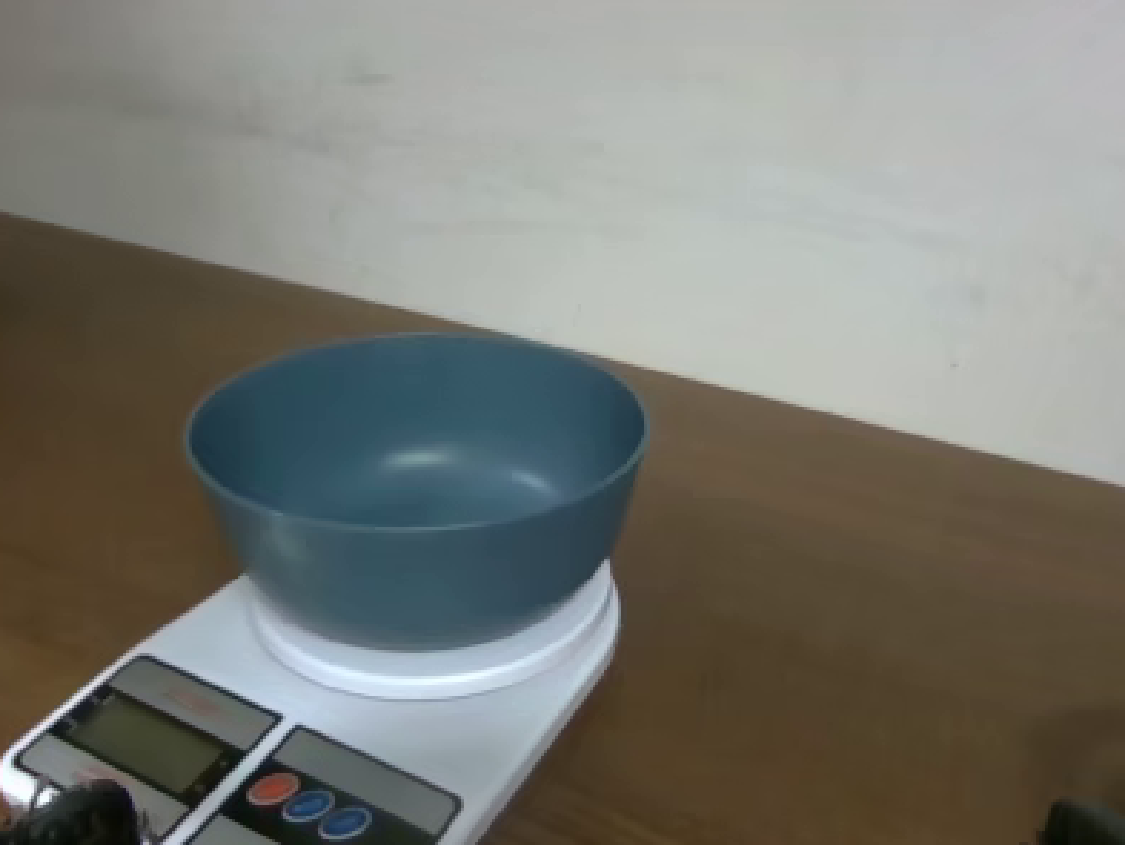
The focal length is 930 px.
Looking at the picture, what's the actual width of the bowl at x=416, y=459? The bowl at x=416, y=459: about 13.5 cm.
what is distance of the scale at x=322, y=760 to the camera I'd say 30.4 cm.
distance camera the bowl at x=416, y=459 42.4 cm, roughly.
